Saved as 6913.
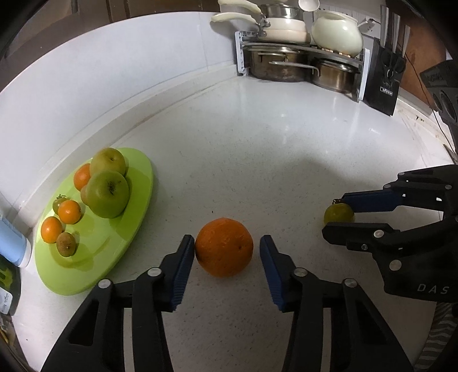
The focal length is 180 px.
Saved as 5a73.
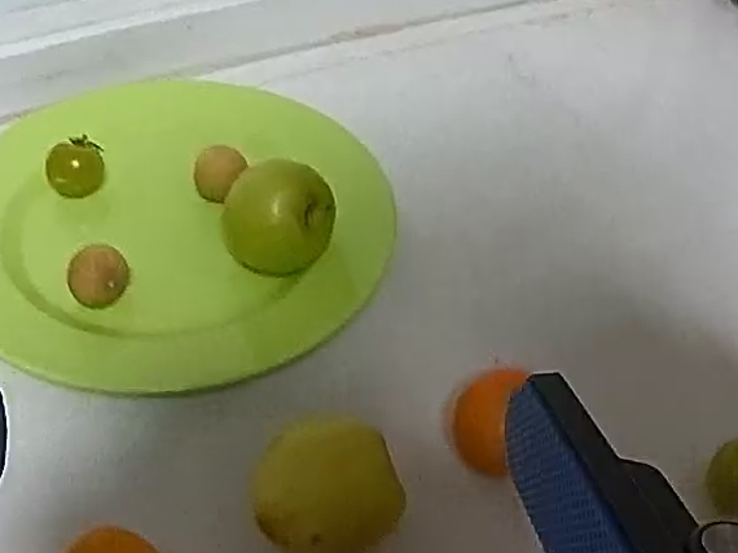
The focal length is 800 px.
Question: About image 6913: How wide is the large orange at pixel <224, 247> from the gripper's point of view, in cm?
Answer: I'd say 3.9 cm.

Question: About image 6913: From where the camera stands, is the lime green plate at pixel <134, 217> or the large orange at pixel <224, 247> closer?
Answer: I'd say the large orange.

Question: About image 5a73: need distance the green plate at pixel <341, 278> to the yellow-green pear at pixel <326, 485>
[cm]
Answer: Somewhere around 12.2 cm.

